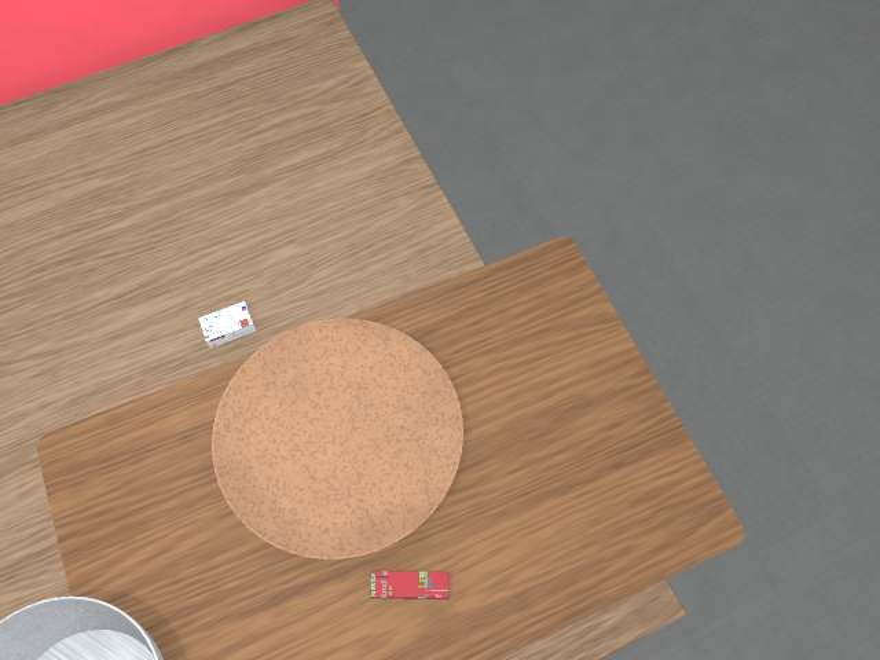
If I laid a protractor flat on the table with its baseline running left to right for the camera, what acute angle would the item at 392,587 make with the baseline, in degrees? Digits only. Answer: 1
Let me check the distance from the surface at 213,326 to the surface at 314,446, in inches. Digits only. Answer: 6.9
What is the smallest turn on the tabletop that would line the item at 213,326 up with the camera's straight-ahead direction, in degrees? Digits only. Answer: 66
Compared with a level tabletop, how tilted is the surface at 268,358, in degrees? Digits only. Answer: 34
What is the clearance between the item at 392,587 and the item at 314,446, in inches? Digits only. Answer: 0.7
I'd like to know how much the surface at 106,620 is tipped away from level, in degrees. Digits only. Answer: 73
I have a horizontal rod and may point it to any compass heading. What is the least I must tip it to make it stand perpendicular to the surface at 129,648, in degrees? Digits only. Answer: 90
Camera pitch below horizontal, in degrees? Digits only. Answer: 65
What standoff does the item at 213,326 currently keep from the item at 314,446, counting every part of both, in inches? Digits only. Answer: 1.3
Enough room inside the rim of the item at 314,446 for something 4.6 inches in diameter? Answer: Yes
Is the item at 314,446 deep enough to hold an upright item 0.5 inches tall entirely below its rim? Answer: Yes
